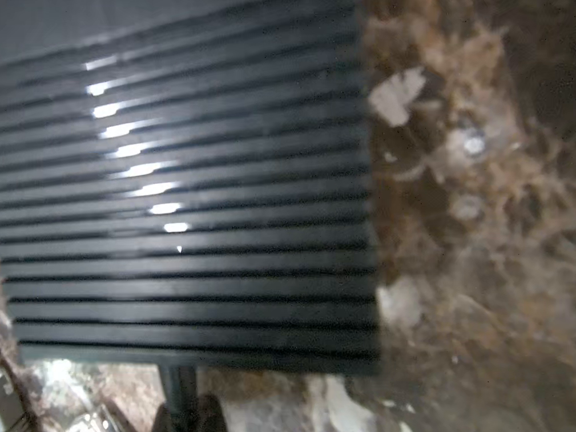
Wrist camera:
(1) Distance from the spot at x=130, y=431 to the spot at x=67, y=366?
A. 0.014 metres
B. 0.026 metres
C. 0.095 metres
D. 0.050 metres
Solution: B
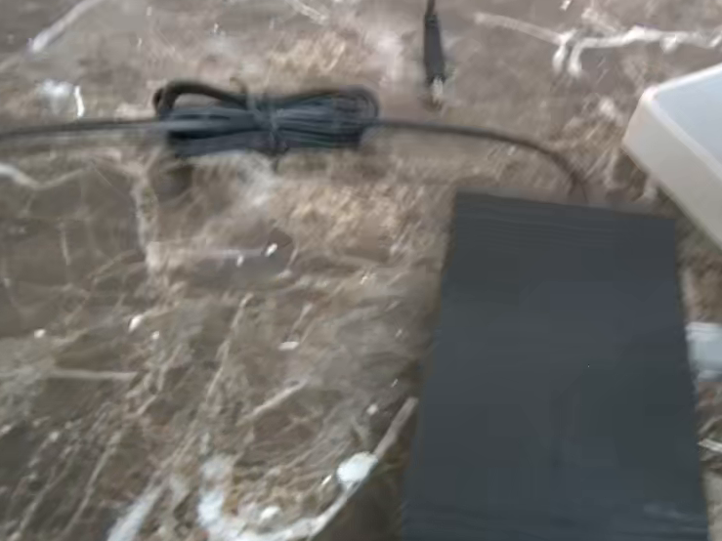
(2) Distance from the spot at x=507, y=317 to the spot at x=297, y=218?
A. 0.081 metres
B. 0.041 metres
C. 0.058 metres
D. 0.029 metres
Solution: A
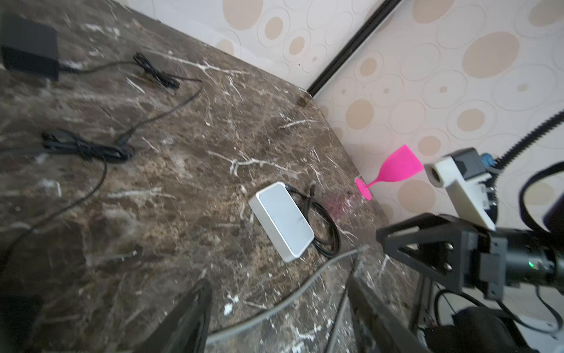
(3) Distance from the spot at x=58, y=91 to the spot at x=448, y=219?
A. 0.463 metres
B. 0.793 metres
Solution: A
